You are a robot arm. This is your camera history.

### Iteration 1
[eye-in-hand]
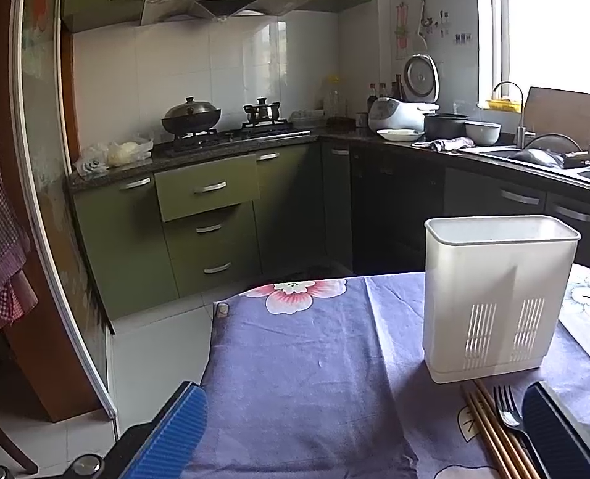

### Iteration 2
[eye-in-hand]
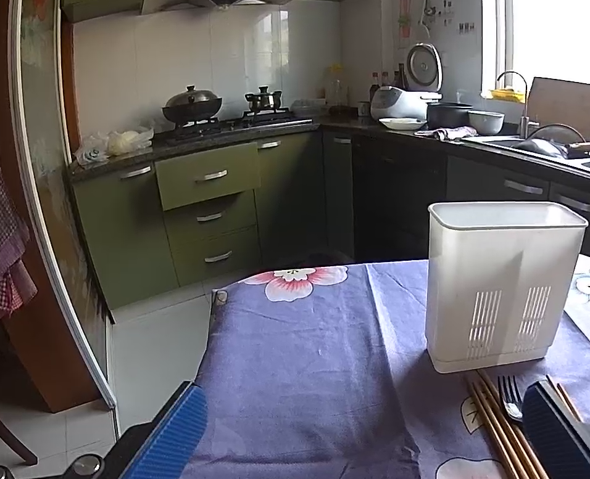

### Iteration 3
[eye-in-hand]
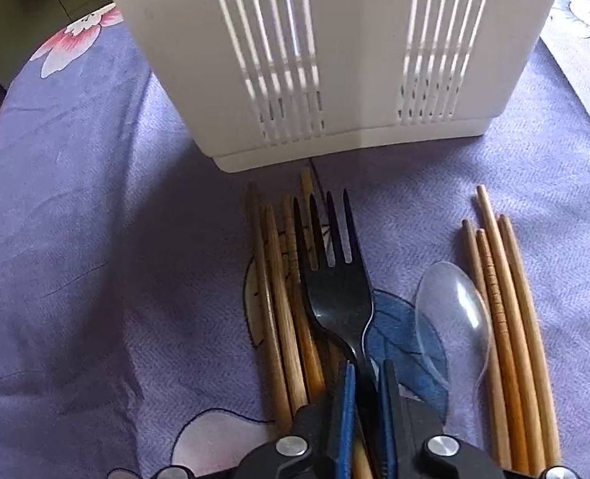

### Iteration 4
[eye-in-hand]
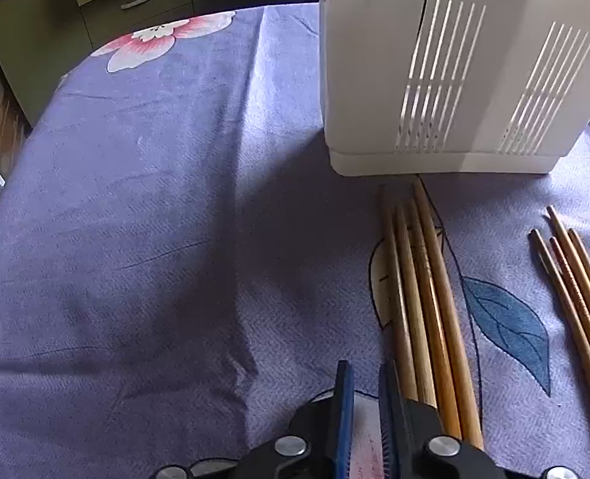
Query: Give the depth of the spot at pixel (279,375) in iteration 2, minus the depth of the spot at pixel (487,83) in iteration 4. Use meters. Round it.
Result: 0.2 m
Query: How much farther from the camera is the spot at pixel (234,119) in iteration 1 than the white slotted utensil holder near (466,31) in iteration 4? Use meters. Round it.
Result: 2.2 m

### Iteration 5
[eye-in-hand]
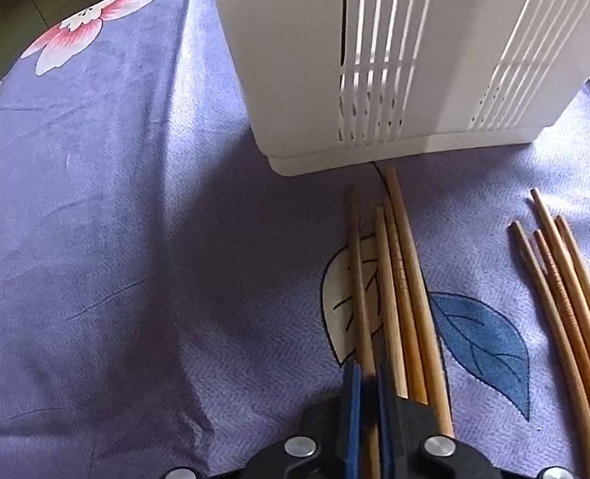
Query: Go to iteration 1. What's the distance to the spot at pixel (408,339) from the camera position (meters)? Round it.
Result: 0.4 m
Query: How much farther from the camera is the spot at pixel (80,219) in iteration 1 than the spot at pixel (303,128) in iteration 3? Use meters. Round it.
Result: 1.4 m
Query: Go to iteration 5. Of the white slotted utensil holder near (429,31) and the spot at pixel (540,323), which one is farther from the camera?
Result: the spot at pixel (540,323)
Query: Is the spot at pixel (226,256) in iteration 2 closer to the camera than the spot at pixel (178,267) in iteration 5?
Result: no
